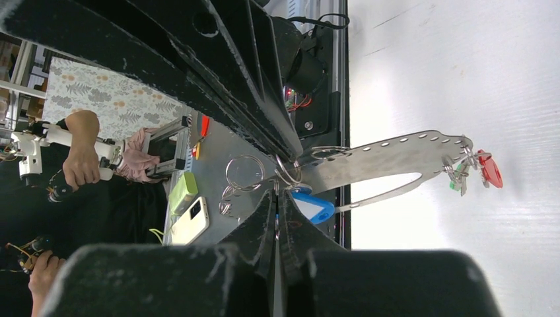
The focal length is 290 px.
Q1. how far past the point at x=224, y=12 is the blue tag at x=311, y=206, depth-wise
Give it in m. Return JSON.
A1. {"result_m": 0.040}

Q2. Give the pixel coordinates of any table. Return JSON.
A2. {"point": [450, 67]}

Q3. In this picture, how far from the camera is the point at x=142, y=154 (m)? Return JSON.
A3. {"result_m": 0.940}

